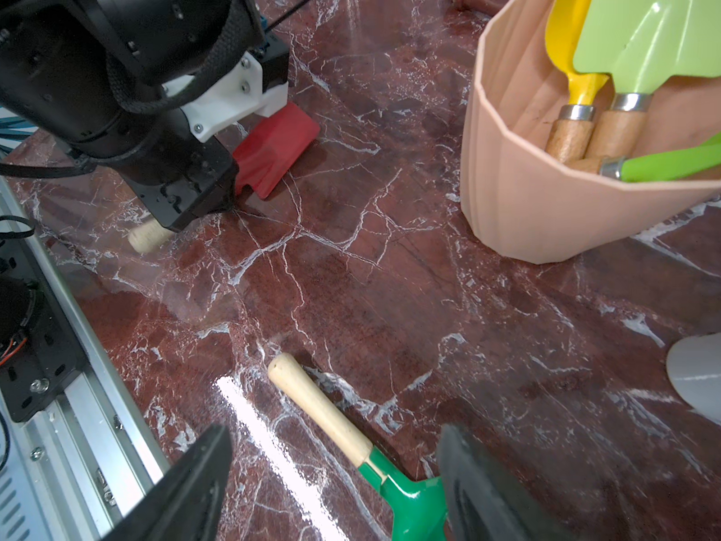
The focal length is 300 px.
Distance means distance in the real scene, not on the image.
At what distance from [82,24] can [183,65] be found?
0.041 metres

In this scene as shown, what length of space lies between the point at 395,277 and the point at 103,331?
28.1 centimetres

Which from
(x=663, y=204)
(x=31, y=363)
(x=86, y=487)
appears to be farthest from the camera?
(x=31, y=363)

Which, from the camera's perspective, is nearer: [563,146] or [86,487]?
[563,146]

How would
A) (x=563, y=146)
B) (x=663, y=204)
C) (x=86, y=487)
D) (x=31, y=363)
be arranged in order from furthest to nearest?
(x=31, y=363) > (x=86, y=487) > (x=563, y=146) > (x=663, y=204)

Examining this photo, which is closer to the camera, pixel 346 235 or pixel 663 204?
pixel 663 204

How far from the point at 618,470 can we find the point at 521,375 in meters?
0.070

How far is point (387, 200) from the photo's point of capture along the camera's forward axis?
11.26 inches

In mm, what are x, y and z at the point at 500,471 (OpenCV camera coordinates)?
(33, 45, 77)

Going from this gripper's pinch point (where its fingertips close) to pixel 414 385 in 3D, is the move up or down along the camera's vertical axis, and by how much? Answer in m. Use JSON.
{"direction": "down", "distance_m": 0.031}

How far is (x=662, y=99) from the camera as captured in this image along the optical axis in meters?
0.193

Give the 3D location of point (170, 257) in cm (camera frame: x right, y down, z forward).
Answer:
(-19.3, -1.2, 29.0)

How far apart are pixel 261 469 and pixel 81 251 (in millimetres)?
291

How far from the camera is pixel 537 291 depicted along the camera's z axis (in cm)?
24.7

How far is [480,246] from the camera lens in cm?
26.3

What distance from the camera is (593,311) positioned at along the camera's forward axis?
9.42 inches

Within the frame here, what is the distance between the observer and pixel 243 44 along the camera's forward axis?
12.9 cm

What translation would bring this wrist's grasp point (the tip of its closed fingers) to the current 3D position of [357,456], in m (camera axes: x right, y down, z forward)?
(0.005, 0.066, 0.108)

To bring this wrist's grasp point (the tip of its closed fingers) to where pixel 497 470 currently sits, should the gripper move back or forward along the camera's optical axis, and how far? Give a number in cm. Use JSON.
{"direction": "back", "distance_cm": 2.0}

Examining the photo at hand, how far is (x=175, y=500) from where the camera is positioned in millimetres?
63

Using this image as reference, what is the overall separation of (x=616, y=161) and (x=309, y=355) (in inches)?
8.77

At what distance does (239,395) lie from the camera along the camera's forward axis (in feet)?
0.792

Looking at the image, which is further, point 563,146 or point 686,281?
point 686,281

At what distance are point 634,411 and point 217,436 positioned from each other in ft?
0.850

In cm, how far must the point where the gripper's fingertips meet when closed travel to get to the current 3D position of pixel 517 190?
14.6

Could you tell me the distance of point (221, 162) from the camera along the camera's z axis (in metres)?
0.208

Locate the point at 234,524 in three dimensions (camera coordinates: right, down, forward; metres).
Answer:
(-0.092, 0.170, 0.213)
